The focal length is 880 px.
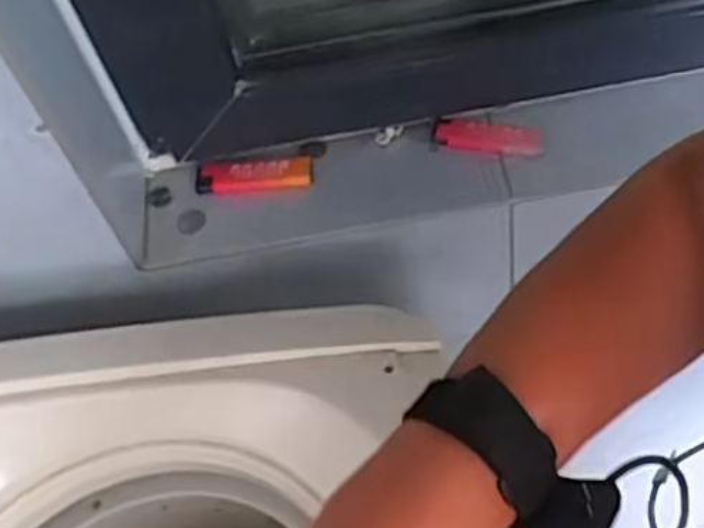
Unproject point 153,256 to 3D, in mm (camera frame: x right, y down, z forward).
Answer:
(-133, -6, 631)

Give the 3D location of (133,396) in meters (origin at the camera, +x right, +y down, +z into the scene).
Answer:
(-0.127, 0.078, 0.554)

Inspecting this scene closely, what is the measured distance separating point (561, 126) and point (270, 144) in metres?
0.212

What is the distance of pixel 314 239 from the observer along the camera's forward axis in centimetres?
61.7

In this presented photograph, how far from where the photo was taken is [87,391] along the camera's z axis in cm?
54.9

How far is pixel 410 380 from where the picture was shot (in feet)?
1.803

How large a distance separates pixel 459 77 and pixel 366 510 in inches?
14.75

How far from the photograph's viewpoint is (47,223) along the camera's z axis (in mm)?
572

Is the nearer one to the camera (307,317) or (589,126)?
(307,317)

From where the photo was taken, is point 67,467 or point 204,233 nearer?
point 67,467

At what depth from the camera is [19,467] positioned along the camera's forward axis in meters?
0.561

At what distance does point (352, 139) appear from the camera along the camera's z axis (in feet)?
2.120

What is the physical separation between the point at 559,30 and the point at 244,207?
10.01 inches

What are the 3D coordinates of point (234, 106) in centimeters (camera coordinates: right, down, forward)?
(-7.7, -10.9, 62.0)

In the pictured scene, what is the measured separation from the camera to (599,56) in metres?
0.606

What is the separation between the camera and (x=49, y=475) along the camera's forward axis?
57.1cm

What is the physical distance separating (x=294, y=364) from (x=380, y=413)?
0.061 meters

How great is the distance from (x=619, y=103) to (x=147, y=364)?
370 millimetres

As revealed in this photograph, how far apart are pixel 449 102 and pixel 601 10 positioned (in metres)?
0.127

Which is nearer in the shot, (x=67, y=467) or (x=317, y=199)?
(x=67, y=467)

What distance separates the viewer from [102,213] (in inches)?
22.46
